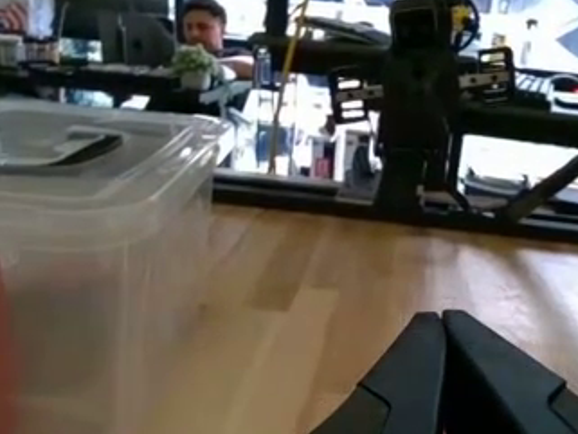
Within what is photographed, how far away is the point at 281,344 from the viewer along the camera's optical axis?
0.431 meters

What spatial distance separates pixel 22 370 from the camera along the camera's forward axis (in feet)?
0.998

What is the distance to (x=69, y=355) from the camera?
0.303 m

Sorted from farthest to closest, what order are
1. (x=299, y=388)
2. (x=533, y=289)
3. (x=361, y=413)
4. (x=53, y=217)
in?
(x=533, y=289), (x=299, y=388), (x=53, y=217), (x=361, y=413)

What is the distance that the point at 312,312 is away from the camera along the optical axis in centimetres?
48.3

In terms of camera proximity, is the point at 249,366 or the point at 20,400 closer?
the point at 20,400

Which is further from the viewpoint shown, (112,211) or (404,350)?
(112,211)

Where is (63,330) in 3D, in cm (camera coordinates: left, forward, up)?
(10.7, 29.6, -5.5)

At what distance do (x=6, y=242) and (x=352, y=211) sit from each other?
0.510 metres

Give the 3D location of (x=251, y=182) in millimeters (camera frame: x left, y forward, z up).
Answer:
(47, 798, 45)

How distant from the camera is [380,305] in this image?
50.7 centimetres

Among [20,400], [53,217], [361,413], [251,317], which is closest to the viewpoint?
[361,413]

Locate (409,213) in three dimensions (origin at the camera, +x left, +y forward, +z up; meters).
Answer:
(-0.153, 0.722, 0.004)

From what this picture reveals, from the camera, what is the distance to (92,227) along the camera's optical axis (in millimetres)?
265

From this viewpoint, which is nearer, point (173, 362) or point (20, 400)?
point (20, 400)

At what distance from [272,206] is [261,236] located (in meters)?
0.125

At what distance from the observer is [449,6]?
0.568m

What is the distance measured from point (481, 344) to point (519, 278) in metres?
0.549

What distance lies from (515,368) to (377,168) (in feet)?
2.242

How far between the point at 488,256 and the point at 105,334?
1.539 ft

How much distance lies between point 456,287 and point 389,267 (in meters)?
0.073

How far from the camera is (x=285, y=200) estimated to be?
0.759 metres

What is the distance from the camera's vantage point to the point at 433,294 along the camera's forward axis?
537 mm
